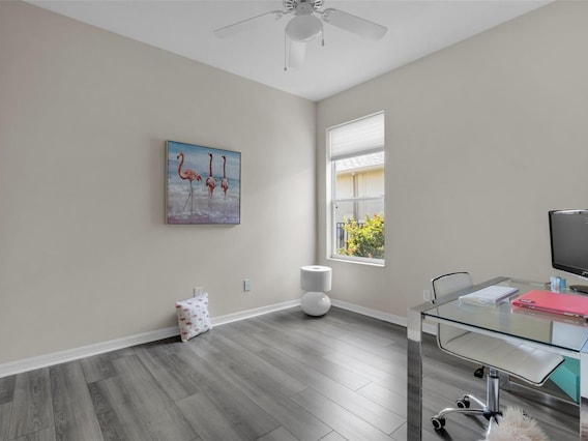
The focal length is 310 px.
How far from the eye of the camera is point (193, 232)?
3.20 metres

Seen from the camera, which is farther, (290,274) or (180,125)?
(290,274)

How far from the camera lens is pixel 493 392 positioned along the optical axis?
1678 millimetres

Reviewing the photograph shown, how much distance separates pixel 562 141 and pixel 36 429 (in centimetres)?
387

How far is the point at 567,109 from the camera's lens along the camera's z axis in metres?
2.31

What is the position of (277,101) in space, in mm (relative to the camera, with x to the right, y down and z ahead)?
(-202, -1484, 3899)

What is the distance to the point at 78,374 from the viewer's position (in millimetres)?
2285

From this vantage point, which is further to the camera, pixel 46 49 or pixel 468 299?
pixel 46 49

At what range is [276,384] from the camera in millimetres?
2147

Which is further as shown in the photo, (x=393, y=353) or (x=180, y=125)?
(x=180, y=125)

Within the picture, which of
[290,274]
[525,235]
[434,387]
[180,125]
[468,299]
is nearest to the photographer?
[468,299]

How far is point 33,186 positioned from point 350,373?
9.13 feet

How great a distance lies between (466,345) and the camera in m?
1.63

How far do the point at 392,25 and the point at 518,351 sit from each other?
2.53m

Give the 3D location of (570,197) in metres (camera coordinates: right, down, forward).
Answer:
(2.03, -0.17, 2.30)

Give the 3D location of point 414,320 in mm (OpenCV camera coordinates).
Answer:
(531, 440, 1378)

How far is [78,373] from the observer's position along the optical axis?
2.30 meters

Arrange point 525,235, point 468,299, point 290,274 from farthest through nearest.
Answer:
point 290,274, point 525,235, point 468,299

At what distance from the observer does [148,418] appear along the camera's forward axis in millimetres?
1783

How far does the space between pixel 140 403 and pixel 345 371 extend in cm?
141

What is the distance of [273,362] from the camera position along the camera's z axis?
2.47 metres

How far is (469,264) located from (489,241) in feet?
0.88

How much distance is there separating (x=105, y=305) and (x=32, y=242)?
744 mm
